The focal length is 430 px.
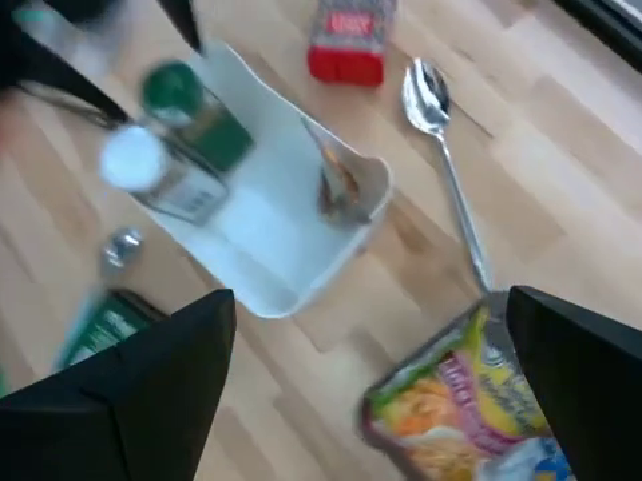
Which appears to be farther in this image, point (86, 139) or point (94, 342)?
point (86, 139)

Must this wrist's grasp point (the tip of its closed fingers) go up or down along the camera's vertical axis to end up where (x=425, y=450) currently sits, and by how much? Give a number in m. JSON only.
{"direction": "down", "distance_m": 0.114}

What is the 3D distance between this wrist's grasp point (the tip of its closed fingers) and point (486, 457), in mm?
218

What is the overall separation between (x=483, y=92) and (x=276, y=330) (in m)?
0.276

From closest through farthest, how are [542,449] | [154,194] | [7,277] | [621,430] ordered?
[621,430] < [542,449] < [154,194] < [7,277]

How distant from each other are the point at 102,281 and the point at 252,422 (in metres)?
0.192

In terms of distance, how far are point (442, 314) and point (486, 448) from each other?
10.8 centimetres

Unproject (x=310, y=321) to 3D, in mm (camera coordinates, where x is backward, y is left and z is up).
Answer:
(-370, 8, -68)

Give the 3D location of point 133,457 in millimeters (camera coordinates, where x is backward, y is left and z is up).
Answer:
(-65, 28, -32)

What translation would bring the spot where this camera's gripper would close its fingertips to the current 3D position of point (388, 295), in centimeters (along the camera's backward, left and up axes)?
(-25.3, -4.1, -2.9)

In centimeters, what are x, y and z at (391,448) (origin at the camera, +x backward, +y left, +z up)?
(-27.4, -4.5, -13.2)

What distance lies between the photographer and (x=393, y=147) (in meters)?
0.384

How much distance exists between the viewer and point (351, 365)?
358 millimetres

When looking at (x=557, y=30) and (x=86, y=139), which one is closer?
(x=557, y=30)

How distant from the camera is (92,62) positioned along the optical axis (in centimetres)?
46.1

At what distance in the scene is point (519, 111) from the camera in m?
0.367

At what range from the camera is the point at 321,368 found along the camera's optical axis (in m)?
0.362

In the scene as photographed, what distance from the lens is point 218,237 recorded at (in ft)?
1.299

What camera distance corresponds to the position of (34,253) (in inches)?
17.04

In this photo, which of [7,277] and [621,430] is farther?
[7,277]

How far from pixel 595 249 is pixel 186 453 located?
0.356 meters

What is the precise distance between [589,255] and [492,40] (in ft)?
0.681

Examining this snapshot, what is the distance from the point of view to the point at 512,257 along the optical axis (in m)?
0.348

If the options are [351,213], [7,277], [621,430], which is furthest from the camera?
[7,277]

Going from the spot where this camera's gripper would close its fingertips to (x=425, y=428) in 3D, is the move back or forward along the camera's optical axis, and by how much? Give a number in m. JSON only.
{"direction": "forward", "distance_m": 0.156}

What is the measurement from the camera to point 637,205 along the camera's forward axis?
1.103 feet

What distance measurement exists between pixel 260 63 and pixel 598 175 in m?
0.321
